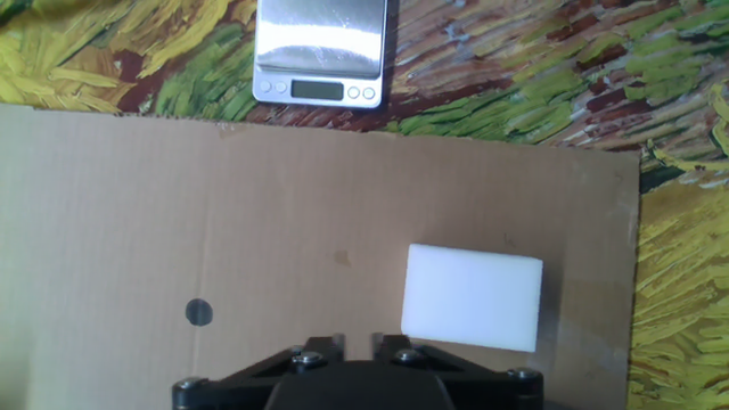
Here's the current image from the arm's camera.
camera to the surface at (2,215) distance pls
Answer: approximately 0.416m
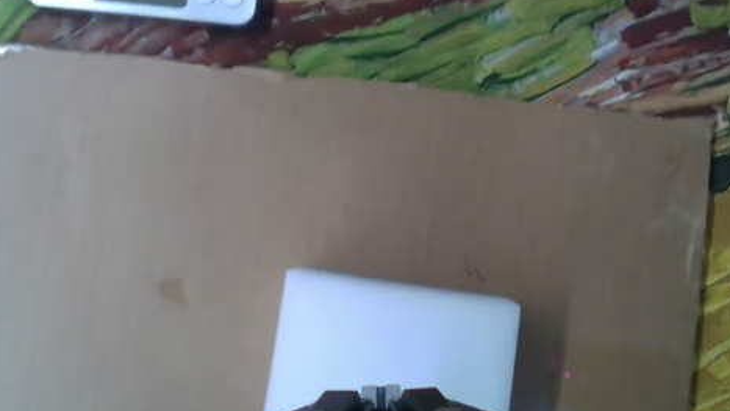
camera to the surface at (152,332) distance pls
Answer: approximately 0.324m
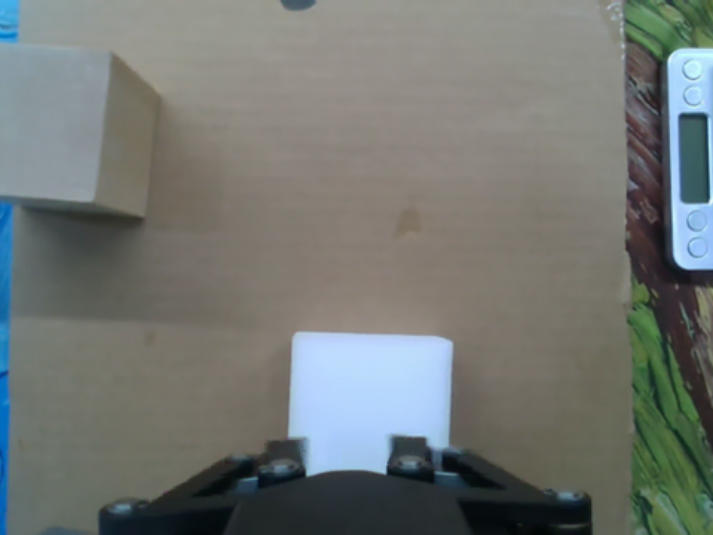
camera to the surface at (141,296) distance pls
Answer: approximately 0.311m
